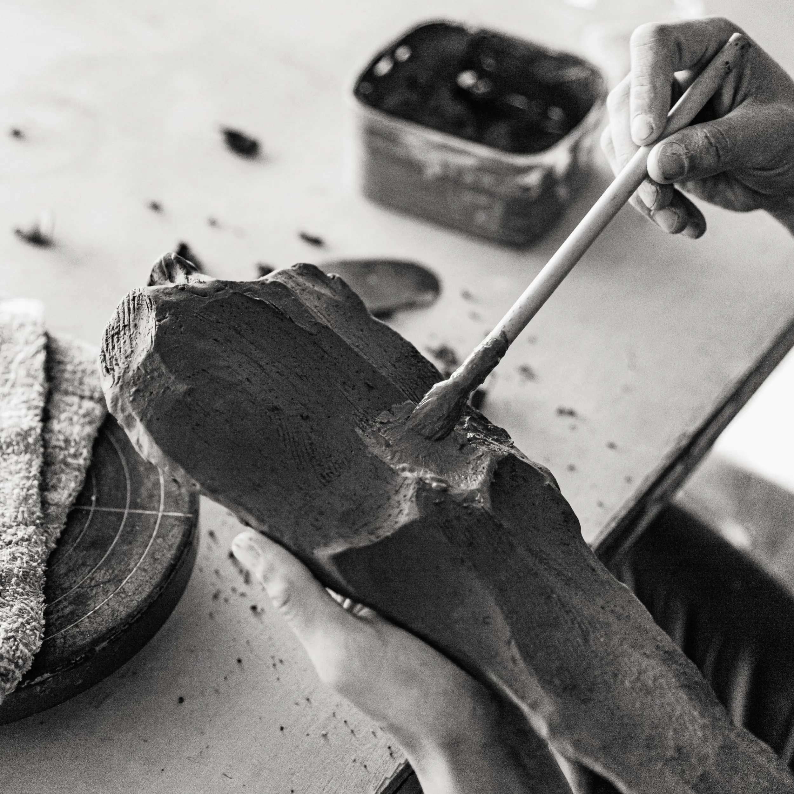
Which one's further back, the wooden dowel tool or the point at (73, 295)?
the point at (73, 295)

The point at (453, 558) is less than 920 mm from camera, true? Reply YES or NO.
YES

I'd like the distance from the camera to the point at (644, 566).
680 mm

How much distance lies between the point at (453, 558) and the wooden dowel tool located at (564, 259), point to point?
134 mm

